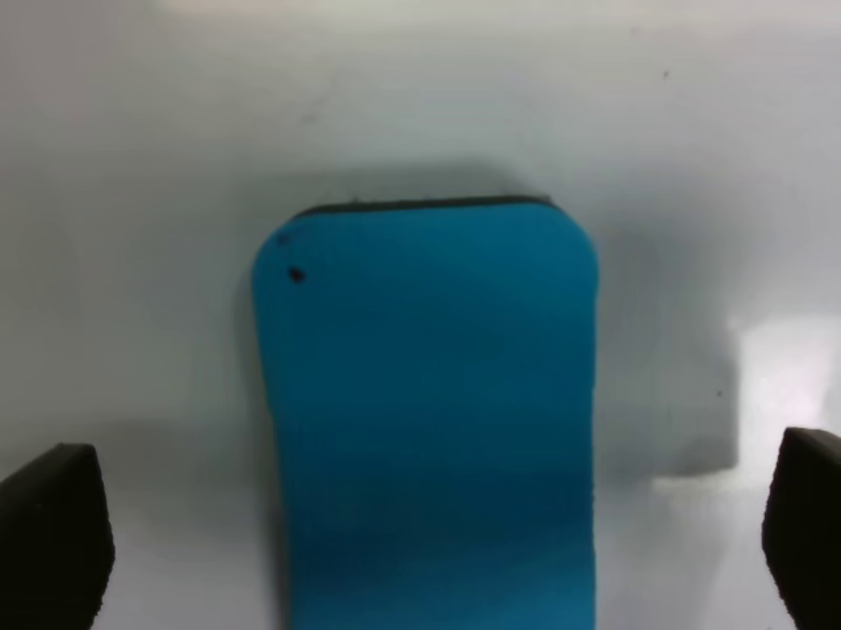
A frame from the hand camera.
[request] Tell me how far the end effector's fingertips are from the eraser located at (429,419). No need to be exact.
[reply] The gap is 2 cm.
